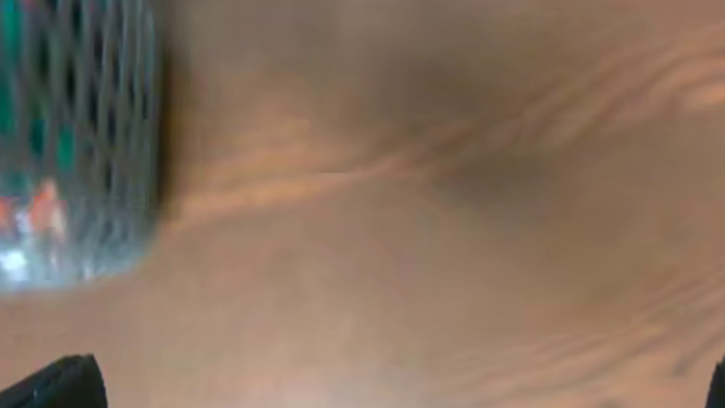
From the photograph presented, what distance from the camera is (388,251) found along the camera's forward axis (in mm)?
384

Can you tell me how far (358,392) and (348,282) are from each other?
73 millimetres

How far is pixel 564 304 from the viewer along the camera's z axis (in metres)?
0.361

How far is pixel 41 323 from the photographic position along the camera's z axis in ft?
1.302

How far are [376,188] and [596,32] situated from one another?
0.216 meters

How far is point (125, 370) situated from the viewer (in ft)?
1.250

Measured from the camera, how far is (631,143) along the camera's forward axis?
0.388 m

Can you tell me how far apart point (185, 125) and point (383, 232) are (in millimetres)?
175

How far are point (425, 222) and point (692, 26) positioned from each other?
26.7 centimetres

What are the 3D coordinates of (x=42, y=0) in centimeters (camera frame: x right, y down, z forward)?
(-14.3, -9.1, 25.7)

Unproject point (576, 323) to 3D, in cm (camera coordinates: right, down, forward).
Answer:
(14.5, 8.1, 35.6)

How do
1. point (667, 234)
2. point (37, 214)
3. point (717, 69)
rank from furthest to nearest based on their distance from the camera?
point (717, 69)
point (667, 234)
point (37, 214)

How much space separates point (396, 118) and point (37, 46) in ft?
0.768

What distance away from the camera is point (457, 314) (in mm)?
367

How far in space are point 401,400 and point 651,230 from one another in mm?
210

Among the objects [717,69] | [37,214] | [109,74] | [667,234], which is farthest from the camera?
[717,69]

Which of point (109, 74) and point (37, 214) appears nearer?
point (37, 214)

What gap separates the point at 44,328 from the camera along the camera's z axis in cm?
39.5

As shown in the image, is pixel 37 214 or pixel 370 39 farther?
pixel 370 39

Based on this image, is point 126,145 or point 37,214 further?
point 126,145

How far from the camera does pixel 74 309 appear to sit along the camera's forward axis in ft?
1.302

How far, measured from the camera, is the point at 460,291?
37.1 centimetres

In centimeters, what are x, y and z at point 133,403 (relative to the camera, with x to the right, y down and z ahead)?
(-15.1, 13.3, 37.4)
